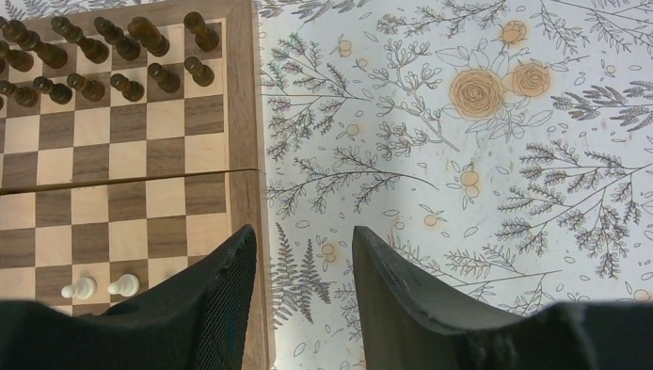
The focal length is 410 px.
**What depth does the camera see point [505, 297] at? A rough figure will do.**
Point [505, 297] sits about 12 inches away.

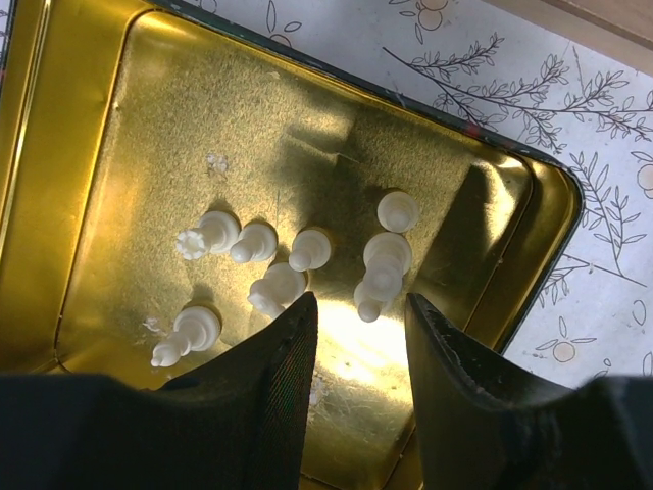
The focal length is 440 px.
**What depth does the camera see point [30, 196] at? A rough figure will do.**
Point [30, 196] sits about 7 inches away.

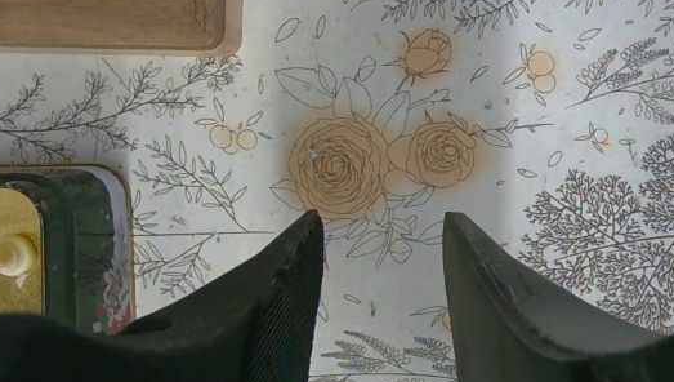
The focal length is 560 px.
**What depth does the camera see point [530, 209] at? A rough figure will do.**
Point [530, 209] sits about 9 inches away.

